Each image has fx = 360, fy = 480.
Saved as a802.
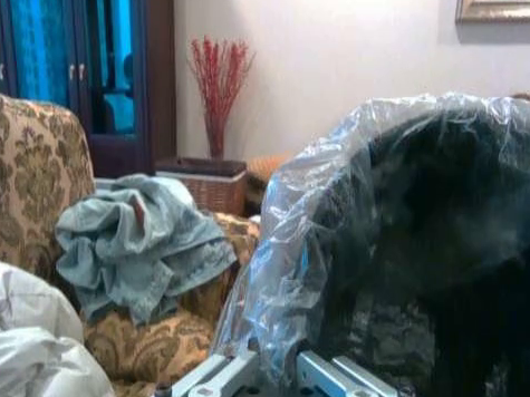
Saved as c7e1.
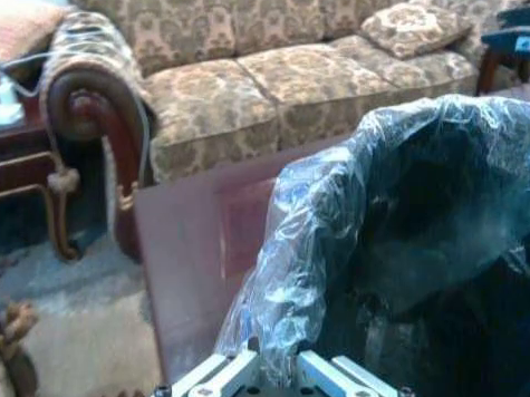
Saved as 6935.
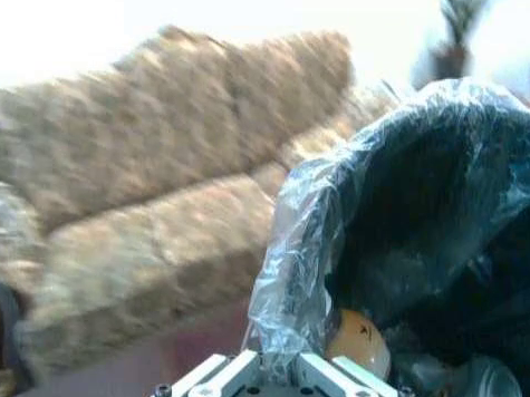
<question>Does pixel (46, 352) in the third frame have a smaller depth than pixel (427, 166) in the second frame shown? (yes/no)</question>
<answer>No</answer>
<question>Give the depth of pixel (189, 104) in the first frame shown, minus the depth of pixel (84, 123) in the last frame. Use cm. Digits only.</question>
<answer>89</answer>
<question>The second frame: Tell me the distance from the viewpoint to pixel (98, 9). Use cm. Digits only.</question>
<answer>171</answer>
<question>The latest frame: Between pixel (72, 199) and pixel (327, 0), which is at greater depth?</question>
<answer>pixel (327, 0)</answer>
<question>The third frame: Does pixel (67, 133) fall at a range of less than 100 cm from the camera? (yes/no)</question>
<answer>No</answer>
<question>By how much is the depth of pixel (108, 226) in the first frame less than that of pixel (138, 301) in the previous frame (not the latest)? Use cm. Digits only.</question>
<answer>41</answer>
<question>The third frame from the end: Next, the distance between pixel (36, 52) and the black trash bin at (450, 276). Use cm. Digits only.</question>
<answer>277</answer>
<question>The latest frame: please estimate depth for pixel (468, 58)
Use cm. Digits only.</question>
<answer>272</answer>
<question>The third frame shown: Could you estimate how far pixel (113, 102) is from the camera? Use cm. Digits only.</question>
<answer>179</answer>
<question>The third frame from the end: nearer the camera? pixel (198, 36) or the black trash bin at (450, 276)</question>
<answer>black trash bin at (450, 276)</answer>
